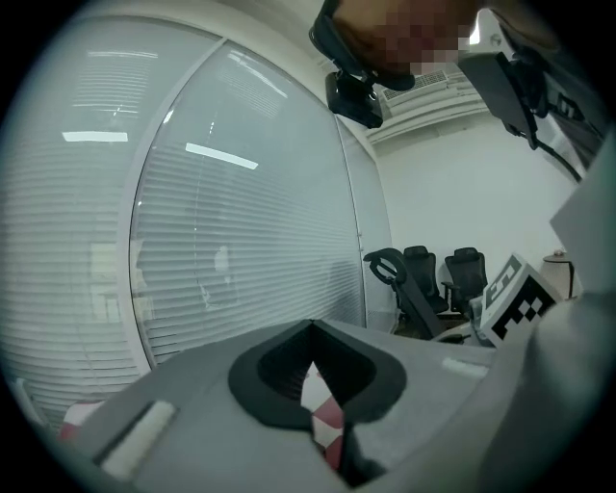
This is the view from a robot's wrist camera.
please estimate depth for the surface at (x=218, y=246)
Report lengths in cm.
33.8

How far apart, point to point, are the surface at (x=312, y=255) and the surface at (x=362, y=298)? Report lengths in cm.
56.0

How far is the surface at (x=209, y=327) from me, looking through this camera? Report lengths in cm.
29.4

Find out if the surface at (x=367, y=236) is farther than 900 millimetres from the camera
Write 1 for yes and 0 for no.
1

